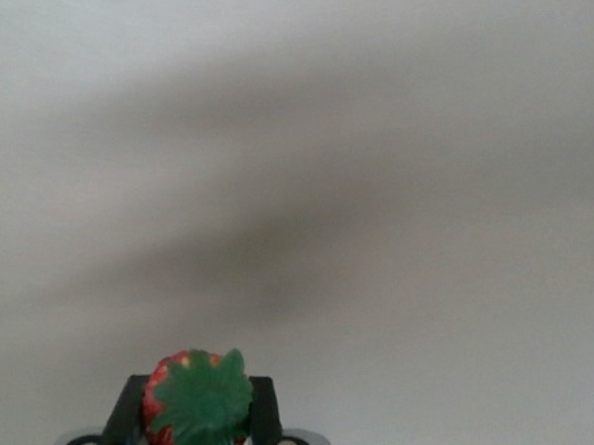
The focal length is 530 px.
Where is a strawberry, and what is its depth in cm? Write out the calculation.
Pixel: (198, 391)
Edges: (143, 409), (248, 409)
Span in the image = 248 - 143 = 105 px
Actual span ≈ 2.8 cm
Depth = focal length · actual span / span in the image = 530 · 2.8 / 105 = 14.1 cm
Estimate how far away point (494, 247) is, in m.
0.289
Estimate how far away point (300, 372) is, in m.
0.308
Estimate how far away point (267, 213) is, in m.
0.275
